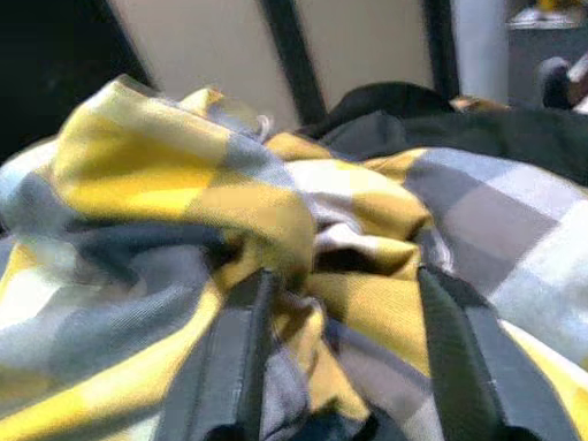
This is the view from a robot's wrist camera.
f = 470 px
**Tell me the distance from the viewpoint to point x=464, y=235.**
Estimated at 0.175 m.

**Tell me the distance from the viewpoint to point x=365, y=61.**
Estimated at 0.904 m.

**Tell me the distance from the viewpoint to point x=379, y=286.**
Estimated at 0.149 m.

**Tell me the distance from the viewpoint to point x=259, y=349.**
Estimated at 0.084 m.

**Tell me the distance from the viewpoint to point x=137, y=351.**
Estimated at 0.125 m.

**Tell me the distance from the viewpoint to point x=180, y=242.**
Estimated at 0.132 m.

